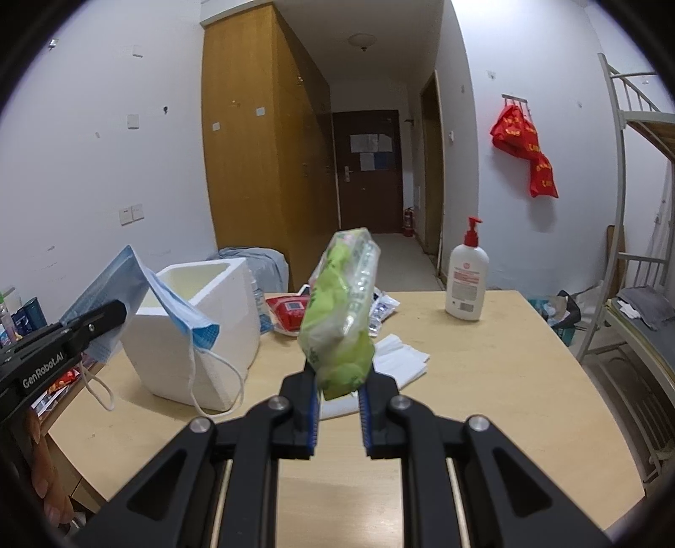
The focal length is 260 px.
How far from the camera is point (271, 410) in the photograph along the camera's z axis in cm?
7.3

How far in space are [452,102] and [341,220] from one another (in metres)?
2.854

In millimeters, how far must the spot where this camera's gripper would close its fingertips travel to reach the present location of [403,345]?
310

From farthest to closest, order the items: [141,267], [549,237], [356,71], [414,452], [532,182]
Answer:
[356,71]
[549,237]
[532,182]
[141,267]
[414,452]

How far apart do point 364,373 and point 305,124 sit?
8.540 ft

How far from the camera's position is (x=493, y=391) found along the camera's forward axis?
0.298 meters

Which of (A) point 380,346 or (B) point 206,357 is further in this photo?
(A) point 380,346

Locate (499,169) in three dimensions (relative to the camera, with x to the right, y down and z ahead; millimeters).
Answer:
(1000, -727, 1253)

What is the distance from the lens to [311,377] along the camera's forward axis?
9.3 centimetres

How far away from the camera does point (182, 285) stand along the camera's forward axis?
1.325 ft

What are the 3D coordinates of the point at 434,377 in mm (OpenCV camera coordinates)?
(141, 134, 345)

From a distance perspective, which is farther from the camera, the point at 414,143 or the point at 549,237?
the point at 414,143

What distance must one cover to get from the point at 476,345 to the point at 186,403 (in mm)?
481

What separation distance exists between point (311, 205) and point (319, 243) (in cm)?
45.0

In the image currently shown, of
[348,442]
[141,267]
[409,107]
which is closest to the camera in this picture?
[141,267]

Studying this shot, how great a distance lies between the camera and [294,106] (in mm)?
1752

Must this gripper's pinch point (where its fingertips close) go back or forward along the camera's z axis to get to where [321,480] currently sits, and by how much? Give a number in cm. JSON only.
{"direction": "forward", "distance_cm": 8.9}

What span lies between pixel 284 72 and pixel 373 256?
215.3 centimetres

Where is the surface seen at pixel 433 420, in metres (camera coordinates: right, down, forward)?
(0.029, 0.041, 0.068)

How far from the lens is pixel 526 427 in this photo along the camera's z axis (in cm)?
22.8

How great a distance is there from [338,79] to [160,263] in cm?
367.3

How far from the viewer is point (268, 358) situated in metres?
0.418

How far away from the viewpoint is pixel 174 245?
1.366m

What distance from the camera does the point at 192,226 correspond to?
1.526 meters

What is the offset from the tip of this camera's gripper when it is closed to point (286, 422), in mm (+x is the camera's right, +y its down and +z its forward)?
(-18, 7, -56)

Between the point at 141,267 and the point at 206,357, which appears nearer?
the point at 141,267

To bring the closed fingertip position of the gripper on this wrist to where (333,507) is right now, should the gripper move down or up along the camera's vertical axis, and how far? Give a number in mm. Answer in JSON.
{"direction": "down", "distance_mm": 183}
